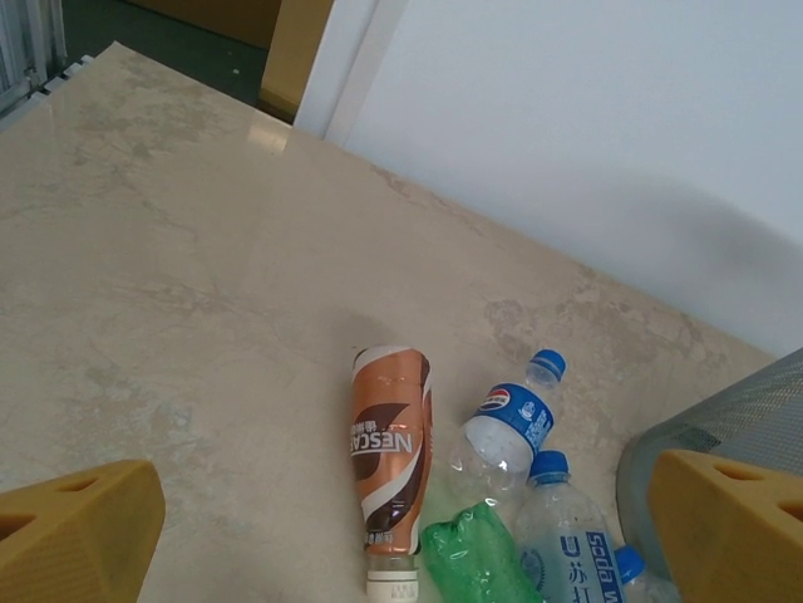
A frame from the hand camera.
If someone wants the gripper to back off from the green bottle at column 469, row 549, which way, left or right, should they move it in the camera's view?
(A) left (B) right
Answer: (A) left
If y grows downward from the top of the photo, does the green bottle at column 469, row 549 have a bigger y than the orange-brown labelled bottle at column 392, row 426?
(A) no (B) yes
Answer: (B) yes
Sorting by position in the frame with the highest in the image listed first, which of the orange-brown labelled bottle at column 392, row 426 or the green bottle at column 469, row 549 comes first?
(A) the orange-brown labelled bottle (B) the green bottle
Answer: (A) the orange-brown labelled bottle
